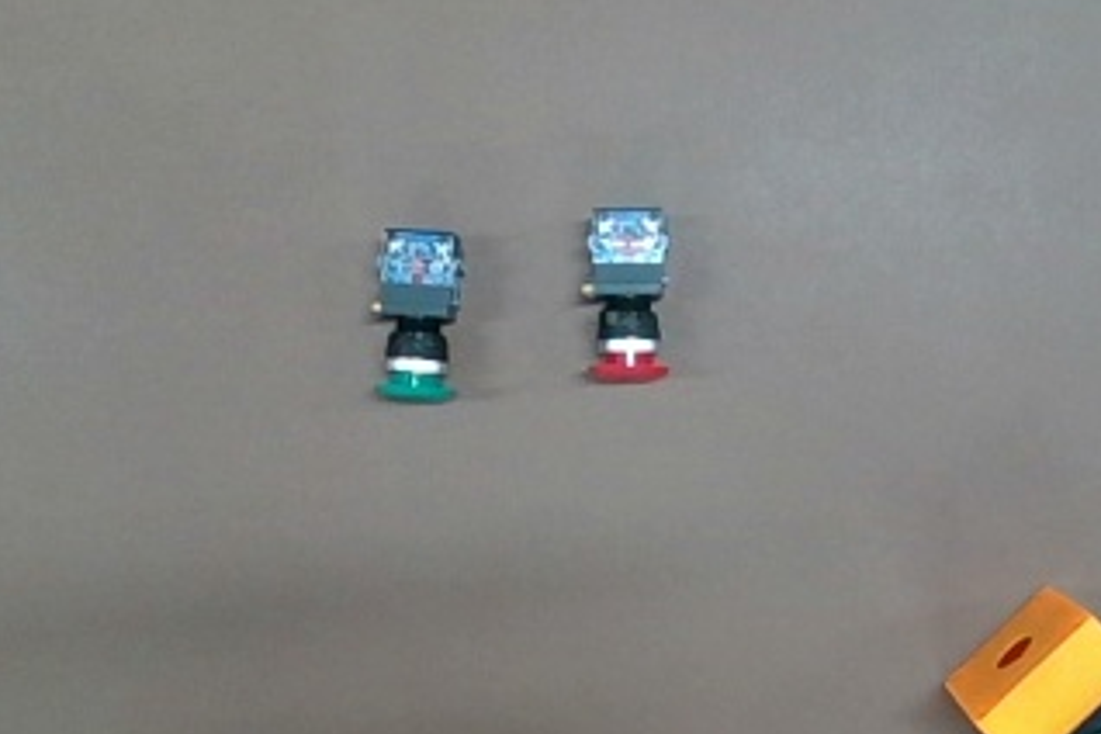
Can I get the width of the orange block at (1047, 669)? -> I'd say 71 millimeters.
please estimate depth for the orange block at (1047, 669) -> The orange block at (1047, 669) sits about 600 millimeters away.
